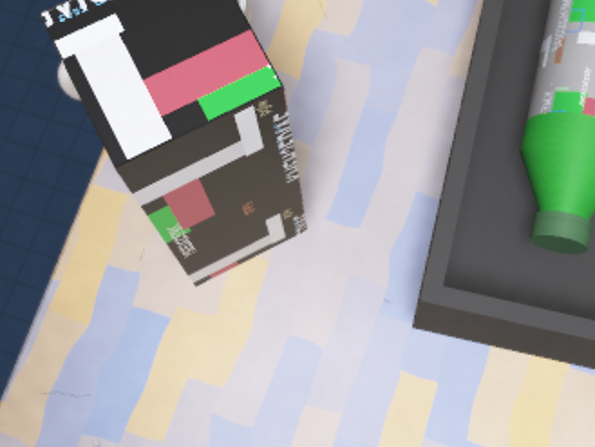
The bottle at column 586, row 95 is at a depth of 53.9 cm.
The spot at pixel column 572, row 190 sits 53.8 cm from the camera.
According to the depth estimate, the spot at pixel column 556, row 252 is 57.7 cm from the camera.
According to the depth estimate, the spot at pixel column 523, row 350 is 55.8 cm from the camera.
